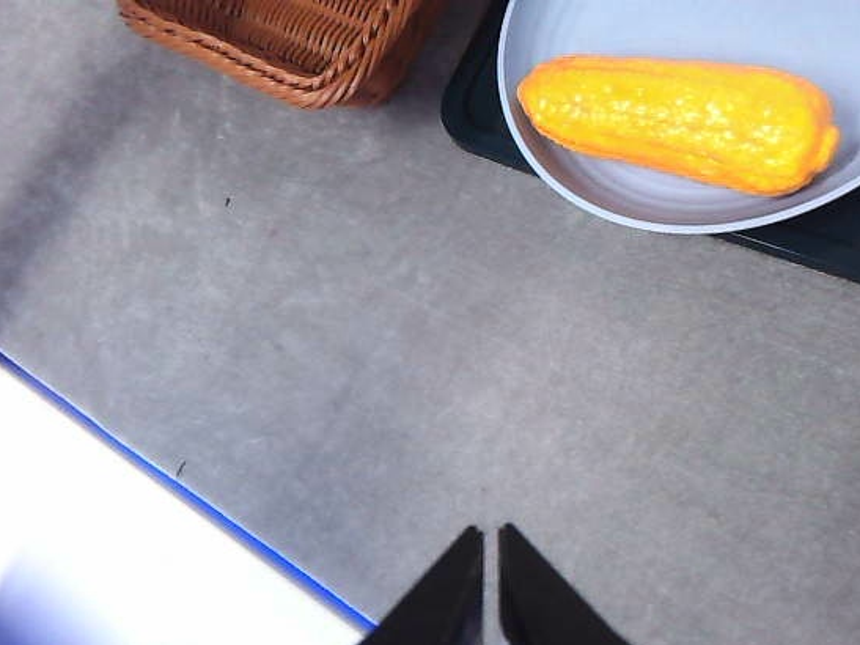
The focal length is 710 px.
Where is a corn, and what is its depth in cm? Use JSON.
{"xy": [749, 129], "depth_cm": 27.2}
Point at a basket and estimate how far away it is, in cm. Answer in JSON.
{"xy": [312, 54], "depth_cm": 41.5}
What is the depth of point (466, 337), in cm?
34.9
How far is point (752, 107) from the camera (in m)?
0.270
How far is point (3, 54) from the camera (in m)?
0.551
